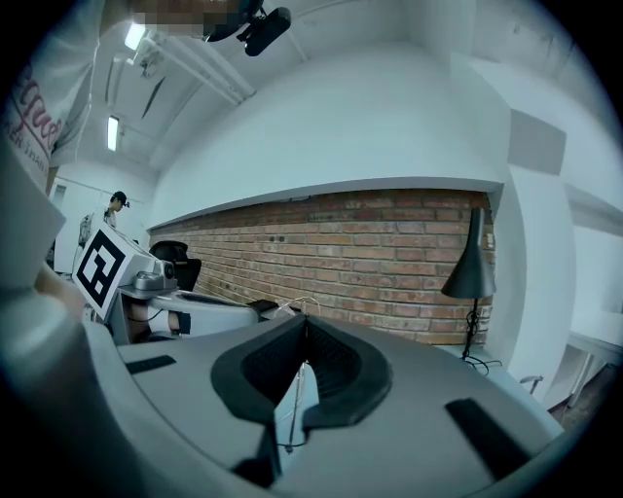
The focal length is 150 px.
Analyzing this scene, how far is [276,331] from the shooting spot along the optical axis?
0.288ft

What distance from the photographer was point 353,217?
67.9 centimetres

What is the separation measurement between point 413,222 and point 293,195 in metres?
0.59

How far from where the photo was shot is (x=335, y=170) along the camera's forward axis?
59.8cm

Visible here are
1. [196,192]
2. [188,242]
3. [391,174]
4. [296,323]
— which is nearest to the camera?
[296,323]

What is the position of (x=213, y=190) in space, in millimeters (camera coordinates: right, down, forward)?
(-790, -453, 1016)

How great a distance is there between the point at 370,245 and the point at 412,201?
0.28m

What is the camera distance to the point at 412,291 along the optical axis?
0.54 meters

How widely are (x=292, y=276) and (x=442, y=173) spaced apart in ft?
2.68

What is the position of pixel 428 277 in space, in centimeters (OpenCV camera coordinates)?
(48.4, 13.0, 51.4)

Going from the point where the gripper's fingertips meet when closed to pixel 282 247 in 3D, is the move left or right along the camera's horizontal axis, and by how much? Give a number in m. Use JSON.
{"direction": "left", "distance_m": 0.158}

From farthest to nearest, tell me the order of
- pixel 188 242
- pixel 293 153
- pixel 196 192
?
pixel 188 242, pixel 196 192, pixel 293 153

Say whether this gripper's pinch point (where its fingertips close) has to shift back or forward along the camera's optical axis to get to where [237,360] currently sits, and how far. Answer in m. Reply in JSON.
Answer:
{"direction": "back", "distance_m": 0.057}

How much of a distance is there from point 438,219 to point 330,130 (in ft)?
2.18

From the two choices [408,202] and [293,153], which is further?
[293,153]

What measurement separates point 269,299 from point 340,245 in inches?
20.02

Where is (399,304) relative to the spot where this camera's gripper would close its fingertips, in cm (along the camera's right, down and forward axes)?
(37.6, 19.4, 44.1)

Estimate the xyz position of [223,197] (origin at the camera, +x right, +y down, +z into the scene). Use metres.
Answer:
(-0.630, -0.346, 0.930)

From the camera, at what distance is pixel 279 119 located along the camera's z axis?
32.26 inches

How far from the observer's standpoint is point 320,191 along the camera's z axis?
2.251 ft

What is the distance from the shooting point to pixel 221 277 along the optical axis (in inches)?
40.34

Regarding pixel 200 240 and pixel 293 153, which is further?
pixel 200 240

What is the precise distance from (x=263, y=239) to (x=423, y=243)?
851 millimetres

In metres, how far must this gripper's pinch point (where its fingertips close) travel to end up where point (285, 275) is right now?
0.70

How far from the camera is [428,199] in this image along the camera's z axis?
54.2cm

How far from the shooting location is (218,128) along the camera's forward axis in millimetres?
1260

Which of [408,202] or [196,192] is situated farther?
[196,192]
